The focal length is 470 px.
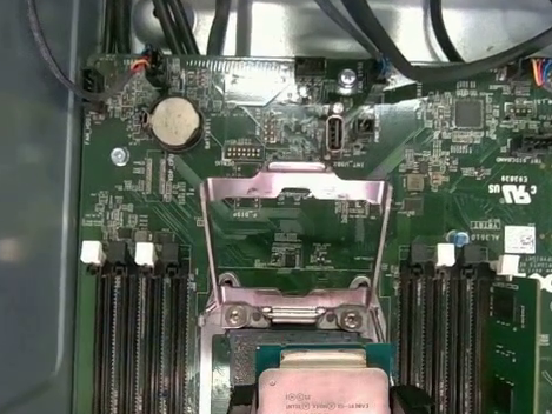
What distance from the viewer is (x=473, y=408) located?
0.597ft

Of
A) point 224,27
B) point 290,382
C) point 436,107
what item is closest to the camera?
point 290,382

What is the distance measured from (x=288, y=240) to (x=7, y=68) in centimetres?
11.5

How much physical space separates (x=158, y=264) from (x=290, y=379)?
2.77 inches

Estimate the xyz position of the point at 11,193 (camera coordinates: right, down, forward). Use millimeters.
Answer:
(-87, -4, 157)

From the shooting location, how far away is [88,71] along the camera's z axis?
0.632ft

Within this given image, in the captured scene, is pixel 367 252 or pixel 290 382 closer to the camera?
pixel 290 382

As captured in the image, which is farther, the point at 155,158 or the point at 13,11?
the point at 155,158

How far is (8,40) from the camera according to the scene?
0.507 feet

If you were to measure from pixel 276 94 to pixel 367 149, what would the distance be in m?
0.04

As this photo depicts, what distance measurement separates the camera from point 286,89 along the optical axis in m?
0.20

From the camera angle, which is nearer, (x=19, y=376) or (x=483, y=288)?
(x=19, y=376)

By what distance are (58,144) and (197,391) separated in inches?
4.45

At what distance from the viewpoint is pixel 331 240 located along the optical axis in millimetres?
193

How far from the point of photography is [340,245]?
193 mm

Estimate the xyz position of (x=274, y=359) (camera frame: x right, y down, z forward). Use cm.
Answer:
(0.0, 5.2, 15.6)

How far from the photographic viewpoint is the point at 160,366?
19.0 centimetres

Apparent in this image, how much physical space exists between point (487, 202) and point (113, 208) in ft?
0.51

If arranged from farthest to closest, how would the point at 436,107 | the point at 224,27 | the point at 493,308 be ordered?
the point at 224,27 > the point at 436,107 > the point at 493,308

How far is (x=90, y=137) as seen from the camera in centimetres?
20.0

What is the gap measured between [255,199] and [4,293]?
0.311ft

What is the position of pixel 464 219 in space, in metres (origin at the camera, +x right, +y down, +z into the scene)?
(0.079, 0.005, 0.192)

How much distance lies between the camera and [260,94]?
0.20 meters
